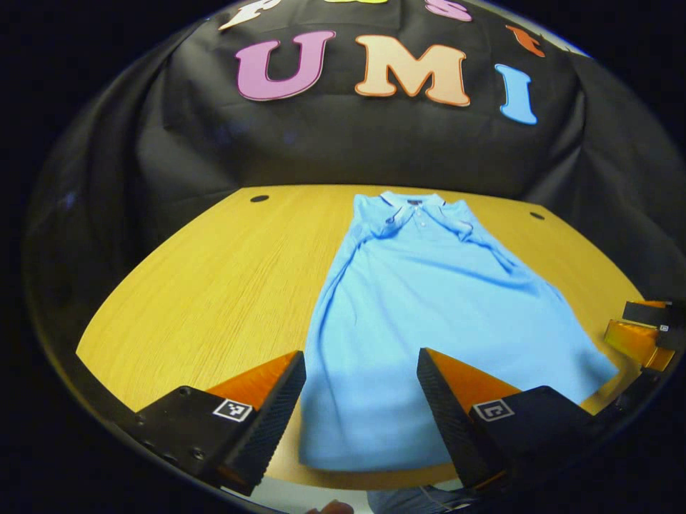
Q1. Tell me the distance from the viewpoint to the point at column 378, row 366. Give it in inches. Roughly is fine. Leave out the unit.
A1. 7

Q2. Going by depth from the camera, is the point at column 457, row 386 the nearer one relative to the point at column 360, row 324?
A2. Yes

Q3. Need depth of the point at column 379, row 352 from the camera. Give it in inches. Roughly is fine. Leave out the unit.
A3. 8

Q4. Distance from the point at column 246, row 123 to the point at column 360, row 324 in inches? Roughly is fine. Leave out the unit.
A4. 27

